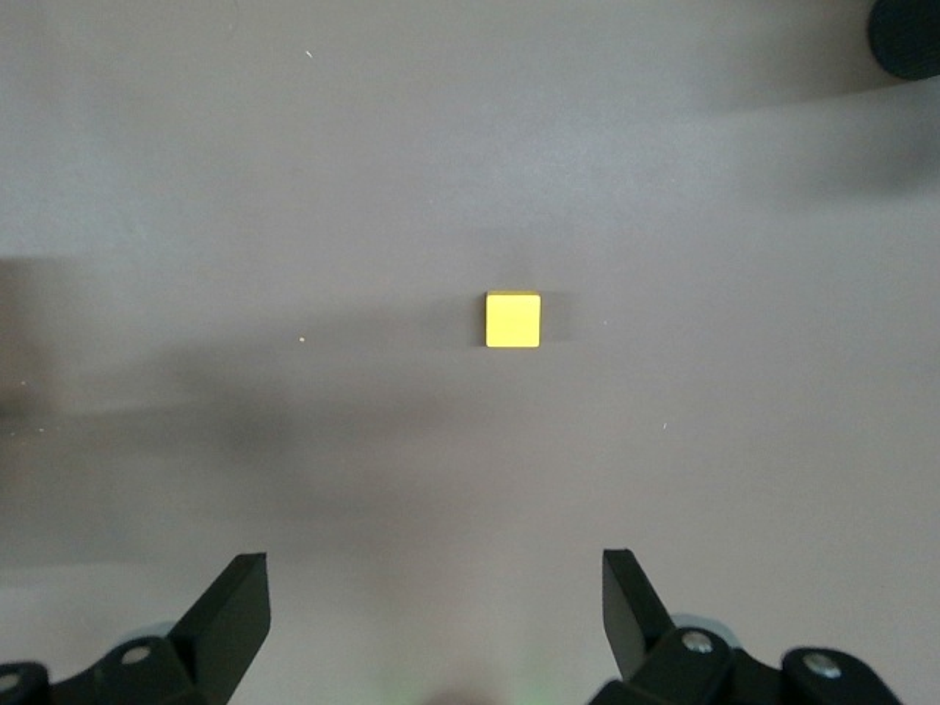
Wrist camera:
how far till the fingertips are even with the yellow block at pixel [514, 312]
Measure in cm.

37.5 cm

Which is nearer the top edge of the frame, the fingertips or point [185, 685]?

the fingertips

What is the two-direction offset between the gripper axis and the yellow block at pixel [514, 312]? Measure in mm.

53 mm to the right / 56 mm up

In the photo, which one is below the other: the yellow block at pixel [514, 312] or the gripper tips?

the gripper tips

